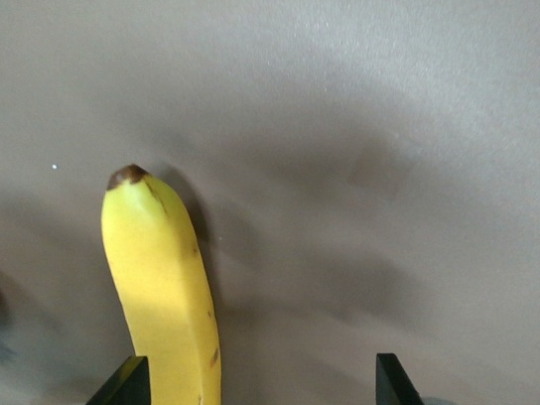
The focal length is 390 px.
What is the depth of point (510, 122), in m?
0.16
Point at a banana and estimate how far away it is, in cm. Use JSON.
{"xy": [152, 252], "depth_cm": 16.0}
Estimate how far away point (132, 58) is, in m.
0.17
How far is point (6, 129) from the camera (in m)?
0.20
